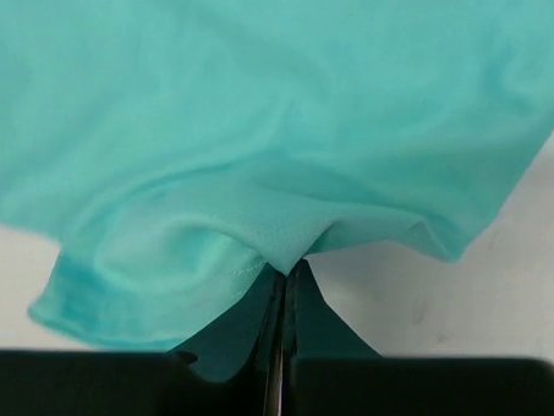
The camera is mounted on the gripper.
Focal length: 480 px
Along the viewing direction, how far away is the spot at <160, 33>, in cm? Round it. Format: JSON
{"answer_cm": 21}
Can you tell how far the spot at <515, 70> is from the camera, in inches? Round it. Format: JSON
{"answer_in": 7}
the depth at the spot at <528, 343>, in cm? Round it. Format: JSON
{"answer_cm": 21}
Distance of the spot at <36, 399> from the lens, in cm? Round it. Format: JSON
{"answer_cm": 3}
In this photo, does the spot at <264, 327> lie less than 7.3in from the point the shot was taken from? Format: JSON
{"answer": true}
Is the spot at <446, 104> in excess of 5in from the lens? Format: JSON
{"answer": true}
